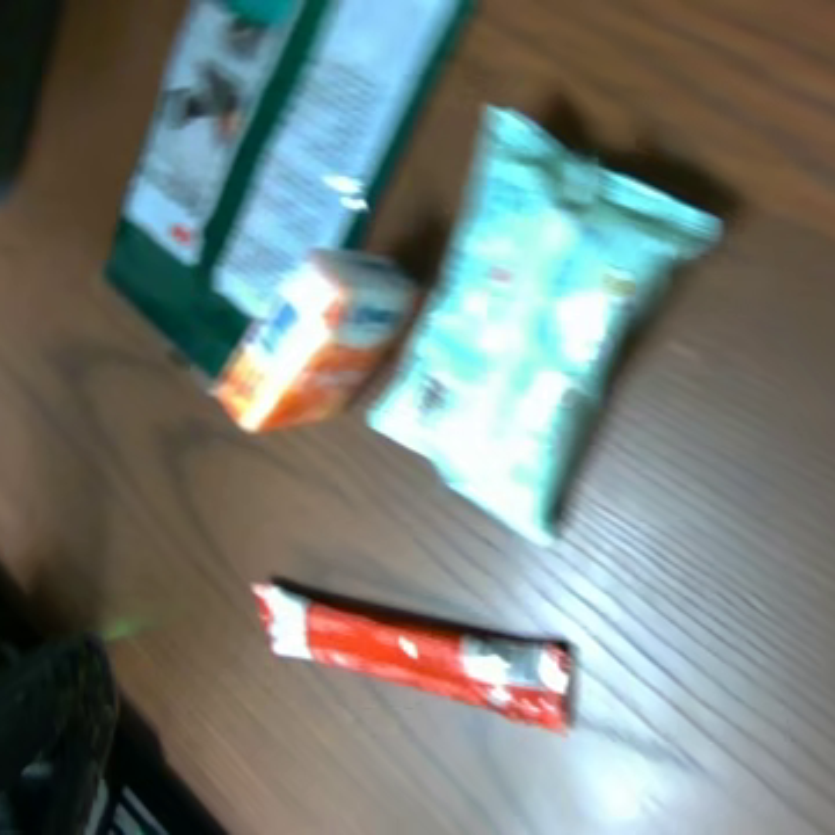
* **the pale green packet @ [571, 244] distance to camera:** 24 centimeters
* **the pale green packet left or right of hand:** right
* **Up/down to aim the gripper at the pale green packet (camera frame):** up
